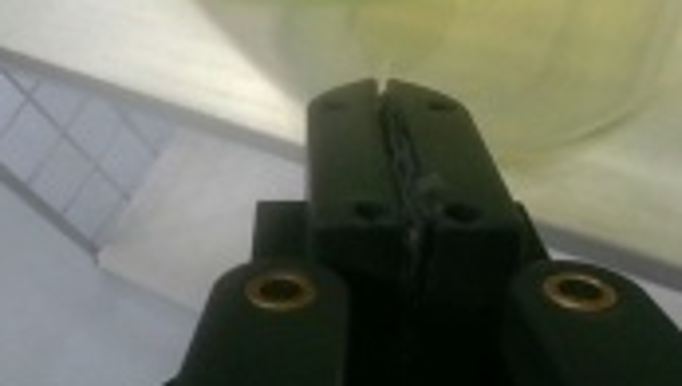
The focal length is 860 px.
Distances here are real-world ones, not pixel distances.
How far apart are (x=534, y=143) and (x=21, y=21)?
0.116m

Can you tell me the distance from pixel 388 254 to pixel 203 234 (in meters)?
0.295

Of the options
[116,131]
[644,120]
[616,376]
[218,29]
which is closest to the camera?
[616,376]

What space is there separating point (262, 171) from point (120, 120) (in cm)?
9.9

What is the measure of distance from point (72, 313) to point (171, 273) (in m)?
0.055

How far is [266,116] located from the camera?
5.70 inches

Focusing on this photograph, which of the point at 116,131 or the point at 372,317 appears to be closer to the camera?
the point at 372,317

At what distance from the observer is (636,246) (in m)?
0.124

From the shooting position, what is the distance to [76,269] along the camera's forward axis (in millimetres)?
393

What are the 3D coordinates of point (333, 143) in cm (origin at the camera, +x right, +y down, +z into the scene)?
(-0.1, -0.6, 9.4)

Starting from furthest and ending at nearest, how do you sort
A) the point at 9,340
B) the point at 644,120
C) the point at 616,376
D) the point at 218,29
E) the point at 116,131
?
the point at 116,131 > the point at 9,340 > the point at 218,29 > the point at 644,120 > the point at 616,376

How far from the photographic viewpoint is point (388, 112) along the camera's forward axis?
0.100 meters

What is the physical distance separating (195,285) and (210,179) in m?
0.050

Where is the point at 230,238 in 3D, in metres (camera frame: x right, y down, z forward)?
(-0.047, 0.019, 0.363)

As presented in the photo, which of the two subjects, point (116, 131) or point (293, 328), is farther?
point (116, 131)

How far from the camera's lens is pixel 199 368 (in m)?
0.062

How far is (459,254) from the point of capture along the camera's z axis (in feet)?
0.253

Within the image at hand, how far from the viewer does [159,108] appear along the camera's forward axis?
0.534 ft

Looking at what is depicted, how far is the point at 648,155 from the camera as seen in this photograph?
0.384ft

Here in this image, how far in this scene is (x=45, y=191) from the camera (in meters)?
0.419

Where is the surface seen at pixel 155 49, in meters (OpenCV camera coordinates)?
(-0.037, -0.028, 0.165)

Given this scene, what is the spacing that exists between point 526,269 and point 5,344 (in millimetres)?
354

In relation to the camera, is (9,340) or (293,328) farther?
(9,340)
